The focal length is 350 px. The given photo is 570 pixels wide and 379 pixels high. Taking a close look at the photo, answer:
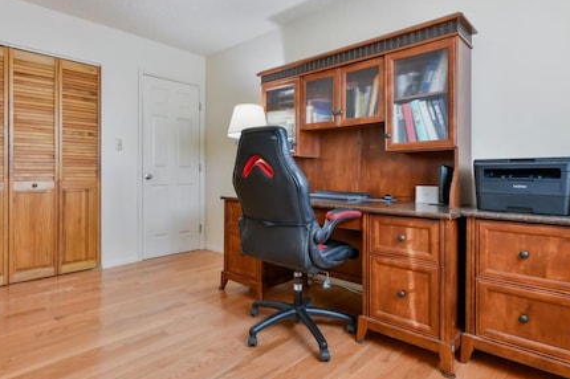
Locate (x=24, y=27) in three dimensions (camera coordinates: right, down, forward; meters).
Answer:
(-2.25, -1.40, 2.71)

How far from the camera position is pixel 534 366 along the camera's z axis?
173 centimetres

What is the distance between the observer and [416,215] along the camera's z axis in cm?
186

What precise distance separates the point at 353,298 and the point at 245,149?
1.55 metres

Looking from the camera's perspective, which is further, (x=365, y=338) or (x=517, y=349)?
(x=365, y=338)

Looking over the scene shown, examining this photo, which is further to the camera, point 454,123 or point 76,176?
point 76,176

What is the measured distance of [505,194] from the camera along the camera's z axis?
1.86m

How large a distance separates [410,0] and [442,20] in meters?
0.61

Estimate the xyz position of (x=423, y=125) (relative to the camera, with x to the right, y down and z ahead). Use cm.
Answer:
(82, -40, 225)

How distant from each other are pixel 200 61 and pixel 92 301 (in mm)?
2944

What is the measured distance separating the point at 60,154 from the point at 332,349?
2.79 m

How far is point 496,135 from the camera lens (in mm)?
2290

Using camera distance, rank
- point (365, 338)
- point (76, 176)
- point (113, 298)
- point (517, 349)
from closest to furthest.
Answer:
point (517, 349) → point (365, 338) → point (113, 298) → point (76, 176)

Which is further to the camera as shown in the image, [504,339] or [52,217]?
[52,217]

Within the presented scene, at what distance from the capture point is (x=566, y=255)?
1.66 metres

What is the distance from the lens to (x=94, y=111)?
10.6ft

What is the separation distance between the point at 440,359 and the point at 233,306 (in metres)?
1.29

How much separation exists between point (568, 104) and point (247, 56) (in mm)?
2718

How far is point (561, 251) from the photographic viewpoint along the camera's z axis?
1.67m

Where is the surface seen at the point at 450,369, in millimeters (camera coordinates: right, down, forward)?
(743, 825, 1786)

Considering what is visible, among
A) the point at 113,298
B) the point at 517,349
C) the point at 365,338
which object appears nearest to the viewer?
the point at 517,349

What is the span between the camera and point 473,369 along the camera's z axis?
6.11 ft

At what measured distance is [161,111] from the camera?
3.76 meters
